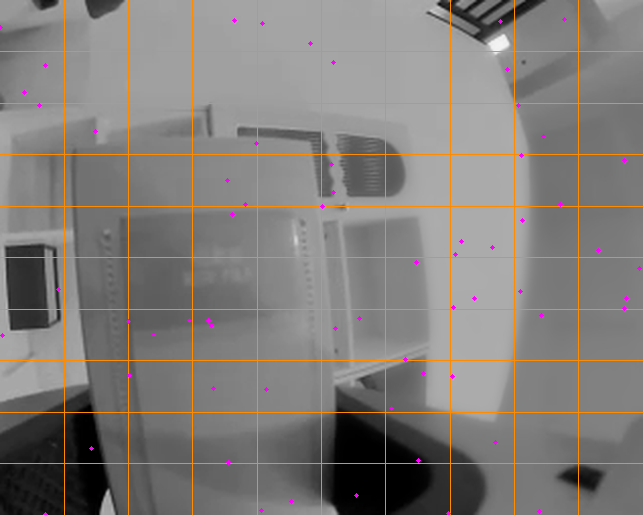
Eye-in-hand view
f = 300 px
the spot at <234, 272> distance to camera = 3.3 inches.
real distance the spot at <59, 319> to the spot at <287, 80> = 43.4 inches.
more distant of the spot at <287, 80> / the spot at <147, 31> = The spot at <287, 80>.
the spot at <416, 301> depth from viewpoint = 39.9 inches.
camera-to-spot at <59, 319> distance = 23.3 inches.
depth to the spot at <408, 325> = 40.8 inches.
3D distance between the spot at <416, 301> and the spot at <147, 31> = 49.8 inches.
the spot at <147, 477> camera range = 2.8 inches.
